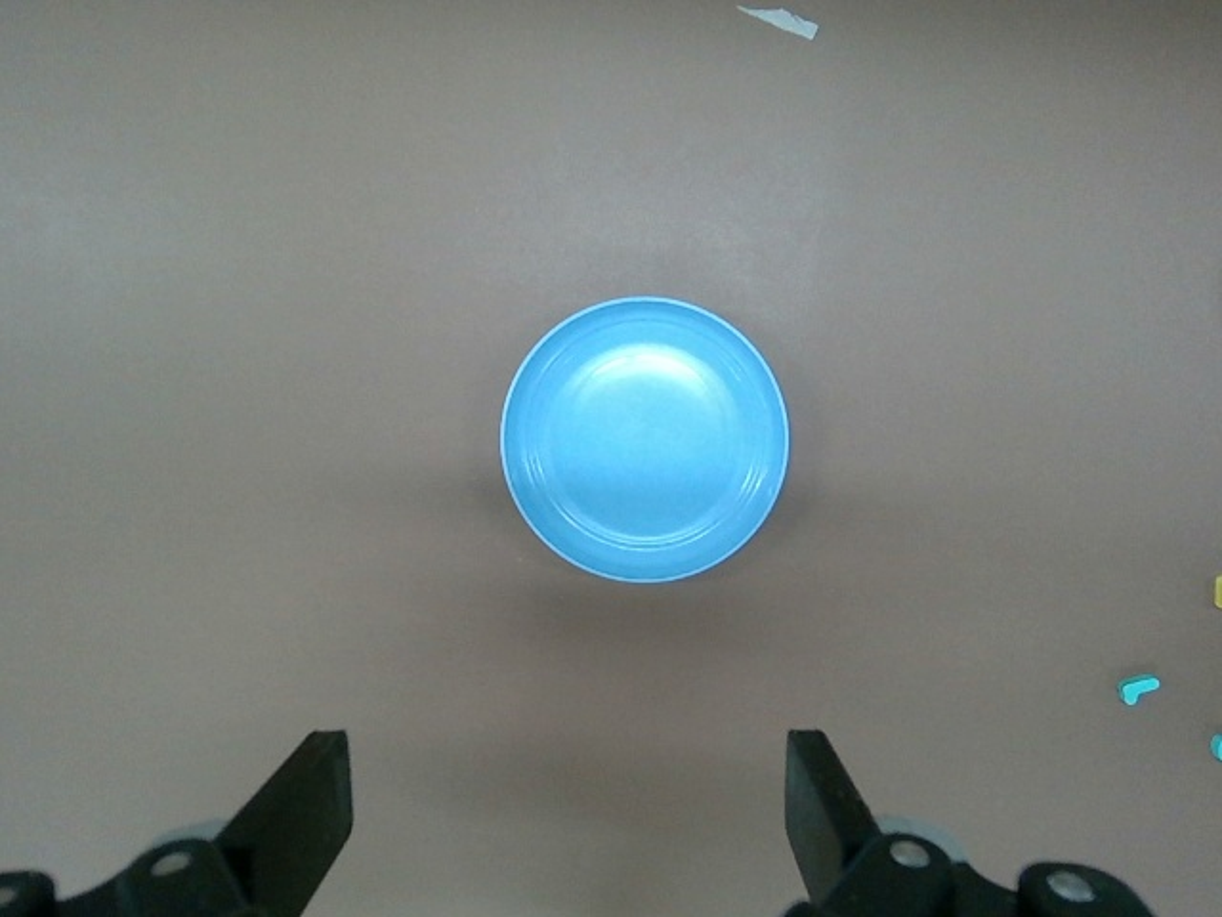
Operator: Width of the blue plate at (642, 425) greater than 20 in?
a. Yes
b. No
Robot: b
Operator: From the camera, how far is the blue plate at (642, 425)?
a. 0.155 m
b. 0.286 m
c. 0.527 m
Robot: c
